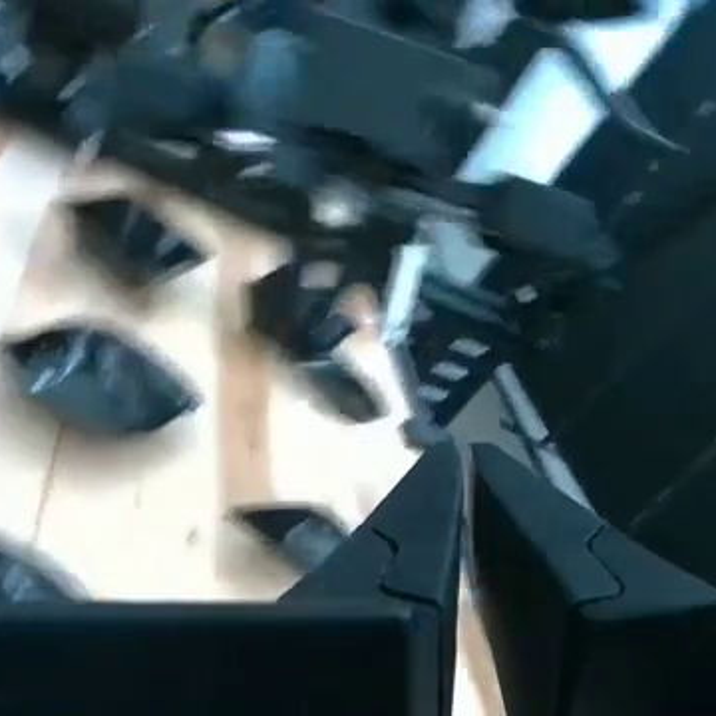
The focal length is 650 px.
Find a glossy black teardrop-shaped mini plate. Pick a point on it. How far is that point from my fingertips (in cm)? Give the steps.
Where the fingertips would meet: pixel (467, 477), depth ~ 11.0 cm
Glossy black teardrop-shaped mini plate: pixel (100, 380), depth ~ 36.1 cm
Ahead = object depth - fingertip depth = 36.1 - 11.0 = 25.1 cm
Right of the fingertips ~ -18.3 cm
Down from the fingertips ~ -1.0 cm
Distance = sqrt(ahead**2 + right**2 + down**2) = sqrt(25.1**2 + (-18.3)**2 + (-1.0)**2) = 31.1 cm
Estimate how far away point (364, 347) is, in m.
0.62
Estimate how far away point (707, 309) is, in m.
2.21
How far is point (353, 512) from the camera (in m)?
0.44
